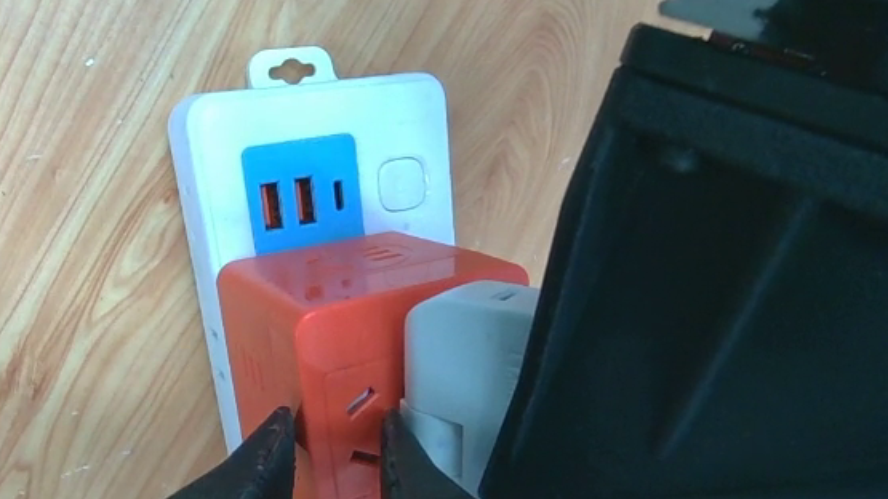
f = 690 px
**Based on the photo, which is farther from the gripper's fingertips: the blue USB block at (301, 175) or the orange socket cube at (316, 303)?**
blue USB block

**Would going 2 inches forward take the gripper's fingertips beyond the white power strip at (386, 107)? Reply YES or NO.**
NO.

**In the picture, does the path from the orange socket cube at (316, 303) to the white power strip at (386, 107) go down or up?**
up

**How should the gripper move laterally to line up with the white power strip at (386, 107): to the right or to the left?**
right

